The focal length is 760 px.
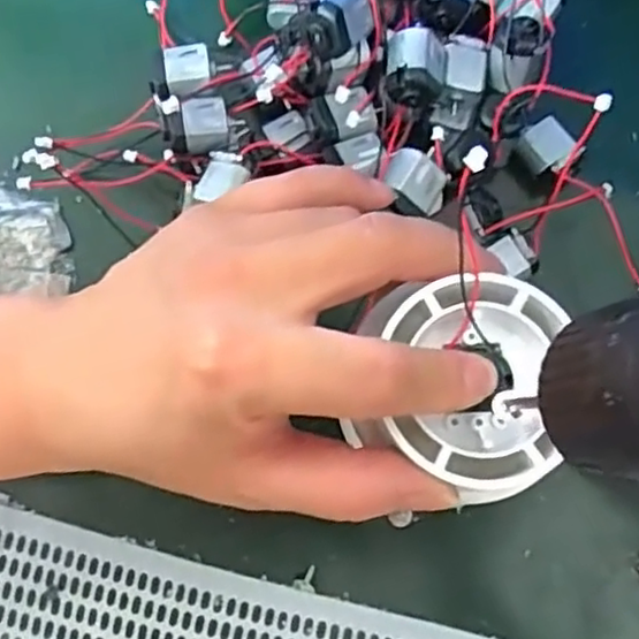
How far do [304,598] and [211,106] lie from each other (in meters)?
0.174

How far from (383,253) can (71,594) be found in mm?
167

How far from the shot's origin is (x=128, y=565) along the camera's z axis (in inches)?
10.47

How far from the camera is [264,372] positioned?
171 mm

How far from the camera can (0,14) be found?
31.9 cm

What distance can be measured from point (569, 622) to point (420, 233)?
15.4 centimetres

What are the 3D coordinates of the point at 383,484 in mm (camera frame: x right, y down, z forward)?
(16, 41, 191)

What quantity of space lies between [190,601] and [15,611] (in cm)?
6.0

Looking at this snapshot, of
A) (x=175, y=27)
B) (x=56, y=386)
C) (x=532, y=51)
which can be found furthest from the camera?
(x=175, y=27)

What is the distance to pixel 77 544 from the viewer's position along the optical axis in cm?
26.7

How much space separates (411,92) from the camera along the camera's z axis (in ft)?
0.835

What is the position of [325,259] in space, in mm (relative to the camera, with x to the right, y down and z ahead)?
(1, -14, 184)

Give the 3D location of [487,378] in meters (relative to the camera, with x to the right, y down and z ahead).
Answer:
(0.042, 0.015, 0.195)

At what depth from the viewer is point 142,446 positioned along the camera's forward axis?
0.196 m

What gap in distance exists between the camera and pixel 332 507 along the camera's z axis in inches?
7.72

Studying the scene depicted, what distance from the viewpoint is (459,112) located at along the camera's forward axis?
0.899 feet

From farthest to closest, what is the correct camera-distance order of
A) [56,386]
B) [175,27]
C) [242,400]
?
[175,27] > [56,386] > [242,400]

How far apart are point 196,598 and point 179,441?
0.101m

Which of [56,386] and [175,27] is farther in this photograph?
[175,27]

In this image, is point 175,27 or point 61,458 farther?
point 175,27

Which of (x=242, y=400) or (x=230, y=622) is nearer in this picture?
(x=242, y=400)

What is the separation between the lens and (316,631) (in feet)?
0.861

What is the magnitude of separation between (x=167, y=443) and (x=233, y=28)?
18.1 cm
